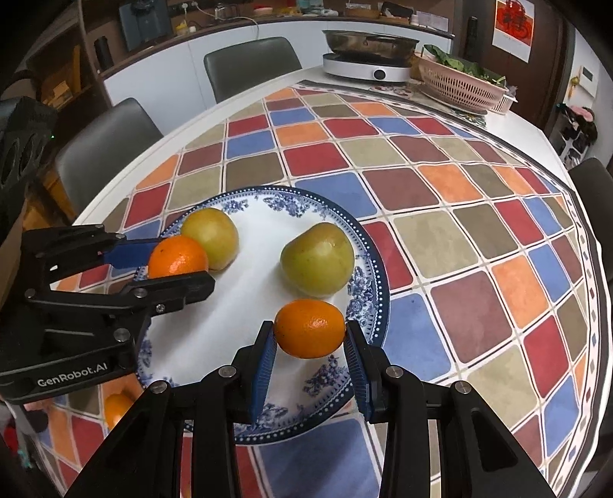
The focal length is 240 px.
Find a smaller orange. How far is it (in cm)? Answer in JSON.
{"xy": [309, 333], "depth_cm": 10.3}
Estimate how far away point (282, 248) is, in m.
0.193
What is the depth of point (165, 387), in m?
0.063
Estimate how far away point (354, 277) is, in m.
0.169
